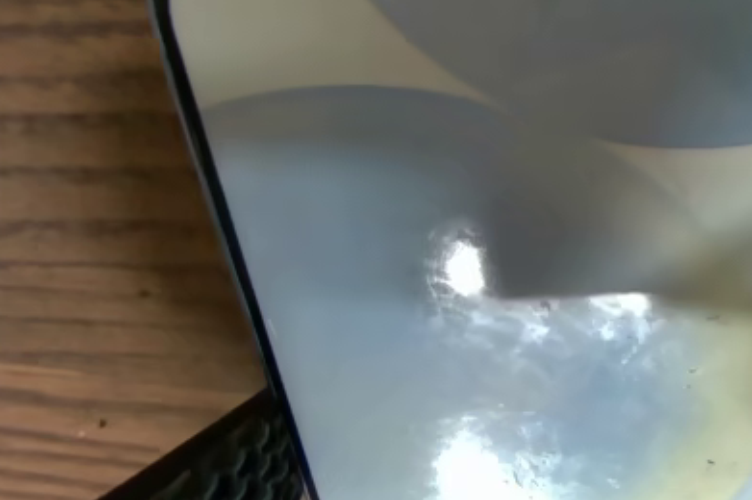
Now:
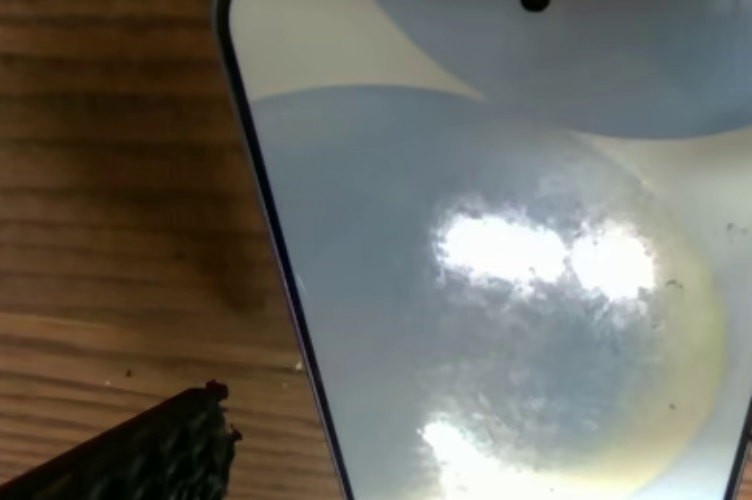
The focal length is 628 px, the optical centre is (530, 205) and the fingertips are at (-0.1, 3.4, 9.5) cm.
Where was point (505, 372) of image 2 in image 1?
[514, 426]
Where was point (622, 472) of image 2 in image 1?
out of view
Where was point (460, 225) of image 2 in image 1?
[460, 255]
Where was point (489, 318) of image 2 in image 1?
[495, 363]
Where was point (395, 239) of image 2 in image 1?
[379, 272]
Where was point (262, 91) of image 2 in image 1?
[218, 93]
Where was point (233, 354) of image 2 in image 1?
[213, 401]
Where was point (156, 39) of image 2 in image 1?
[93, 48]
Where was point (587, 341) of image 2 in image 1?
[611, 388]
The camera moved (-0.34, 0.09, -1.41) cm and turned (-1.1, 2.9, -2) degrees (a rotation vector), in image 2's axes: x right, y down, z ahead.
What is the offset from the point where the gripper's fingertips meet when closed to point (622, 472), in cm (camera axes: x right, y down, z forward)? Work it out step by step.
Match in image 1: out of view, so can't triangulate
Depth ≈ 11.5 cm
Right of the camera = (x − centre x) × depth ÷ focal length = (622 − 530) × 11.5 ÷ 628 = 1.7 cm
Down from the camera = (y − centre y) × depth ÷ focal length = (472 − 205) × 11.5 ÷ 628 = 4.9 cm
Offset = (right, down, depth) − fingertips = (1.7, 4.9, 11.5) − (-0.1, 3.4, 9.5) = (1.8, 1.5, 2.0) cm
If I closed now, would that point be between the fingertips? no
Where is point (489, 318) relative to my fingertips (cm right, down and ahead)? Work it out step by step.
Match in image 1: (495, 363)
Lens distortion: small
Corrected for the turn = (495, 363) rotated by (1.1, -2.9, 2) degrees = (458, 349)
Disparity in x = 458 − 489 = -31 px
Pixels from centre = 458 − 530 = -72 px
Depth = (focal length × move right − pixels from centre × move ahead) ÷ disparity = (628 × (-0.34) − (-72) × (-1.41)) ÷ (-31) = (-213.52 − 101.52) ÷ (-31) = -315.04 ÷ (-31) = 10.2 cm
Right of the camera = (x − centre x) × depth ÷ focal length = (489 − 530) × 10.2 ÷ 628 = -0.7 cm
Down from the camera = (y − centre y) × depth ÷ focal length = (318 − 205) × 10.2 ÷ 628 = 1.8 cm
Offset = (right, down, depth) − fingertips = (-0.7, 1.8, 10.2) − (-0.1, 3.4, 9.5) = (-0.6, -1.6, 0.7) cm
If I closed now, would that point be between the fingertips? maybe
